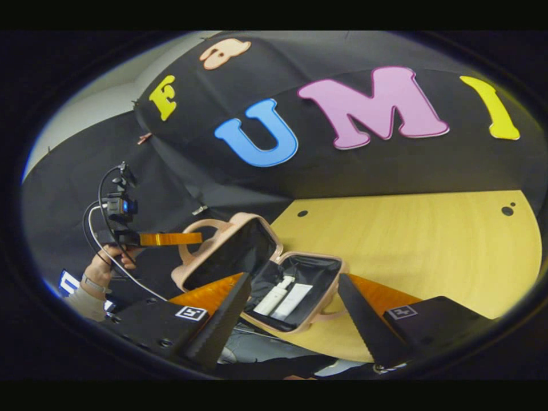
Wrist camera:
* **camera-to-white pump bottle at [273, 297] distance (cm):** 42.4
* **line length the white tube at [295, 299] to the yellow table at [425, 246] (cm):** 43.7
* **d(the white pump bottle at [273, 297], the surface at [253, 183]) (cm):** 60.0
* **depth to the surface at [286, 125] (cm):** 53.5
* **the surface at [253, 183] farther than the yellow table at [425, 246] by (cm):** 50.1
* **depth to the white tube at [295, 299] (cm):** 40.6
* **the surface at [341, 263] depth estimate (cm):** 42.2
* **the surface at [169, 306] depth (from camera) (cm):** 6.7
